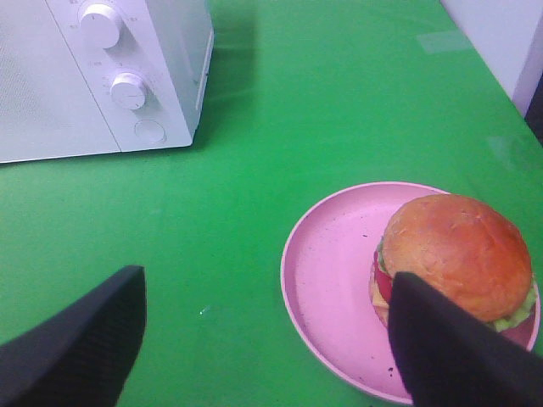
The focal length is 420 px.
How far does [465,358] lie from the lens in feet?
0.278

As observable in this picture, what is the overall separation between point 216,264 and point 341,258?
0.121 metres

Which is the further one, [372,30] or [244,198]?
[372,30]

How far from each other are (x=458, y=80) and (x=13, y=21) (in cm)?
52.2

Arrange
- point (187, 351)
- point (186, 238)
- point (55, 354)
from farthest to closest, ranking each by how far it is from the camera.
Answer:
1. point (186, 238)
2. point (187, 351)
3. point (55, 354)

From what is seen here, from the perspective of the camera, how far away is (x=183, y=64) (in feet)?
1.668

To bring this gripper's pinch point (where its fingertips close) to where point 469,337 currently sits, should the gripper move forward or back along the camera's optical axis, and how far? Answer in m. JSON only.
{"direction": "back", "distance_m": 0.035}

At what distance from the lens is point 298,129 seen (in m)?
0.542

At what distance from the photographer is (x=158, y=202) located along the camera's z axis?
0.484 meters

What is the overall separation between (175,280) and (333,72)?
37.9cm

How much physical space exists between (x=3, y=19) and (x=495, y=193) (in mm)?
513

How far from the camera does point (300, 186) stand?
47.4 cm

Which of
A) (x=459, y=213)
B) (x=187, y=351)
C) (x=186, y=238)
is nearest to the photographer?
(x=459, y=213)

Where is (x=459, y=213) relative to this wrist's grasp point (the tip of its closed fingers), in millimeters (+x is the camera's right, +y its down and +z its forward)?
(131, -13, 179)

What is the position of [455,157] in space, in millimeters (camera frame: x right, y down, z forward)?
(204, -34, 476)

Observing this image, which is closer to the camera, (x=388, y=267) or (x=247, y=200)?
(x=388, y=267)

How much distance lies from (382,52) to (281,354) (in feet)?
1.551

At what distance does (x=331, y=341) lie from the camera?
0.350m

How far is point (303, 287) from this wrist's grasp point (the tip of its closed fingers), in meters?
0.275

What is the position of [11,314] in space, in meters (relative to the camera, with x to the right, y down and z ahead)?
(-0.248, 0.121, 0.408)

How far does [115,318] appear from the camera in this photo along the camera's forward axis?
0.310 ft

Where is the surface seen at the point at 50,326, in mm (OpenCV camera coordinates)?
(-43, 27, 82)

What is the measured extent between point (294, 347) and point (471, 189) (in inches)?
9.66

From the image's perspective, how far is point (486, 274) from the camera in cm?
26.7

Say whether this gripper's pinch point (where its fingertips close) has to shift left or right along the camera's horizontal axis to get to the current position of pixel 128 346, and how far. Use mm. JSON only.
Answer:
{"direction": "left", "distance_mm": 35}

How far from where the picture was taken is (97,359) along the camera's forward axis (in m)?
0.086
